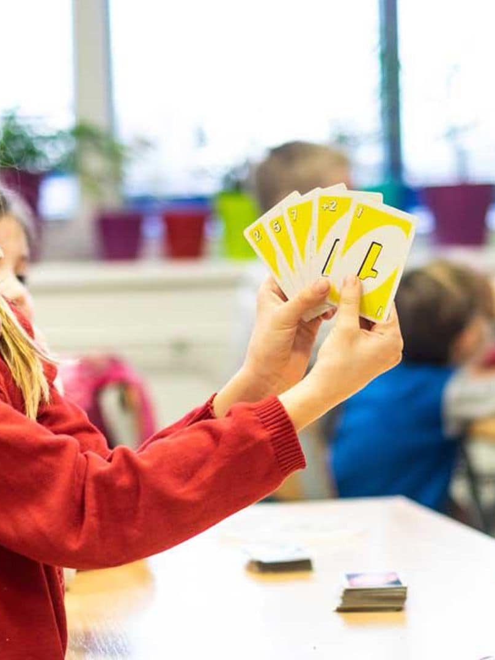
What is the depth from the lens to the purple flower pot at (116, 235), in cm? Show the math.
Edge pixels: (120, 209), (120, 261)
True span parallel to the image plane ≈ 20.0 cm
Apparent span = 261 - 209 = 52 px
Focal length ≈ 1330 px
Distance = focal length * true span / apparent span = 1330 * 20.0 / 52 = 511.5 cm
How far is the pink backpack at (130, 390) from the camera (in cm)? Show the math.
Edge pixels: (67, 359), (144, 441)
True span parallel to the image plane ≈ 30.1 cm
Apparent span = sqrt((144 - 67)^2 + (441 - 359)^2) = 112 px
Distance = focal length * true span / apparent span = 1330 * 30.1 / 112 = 357.4 cm
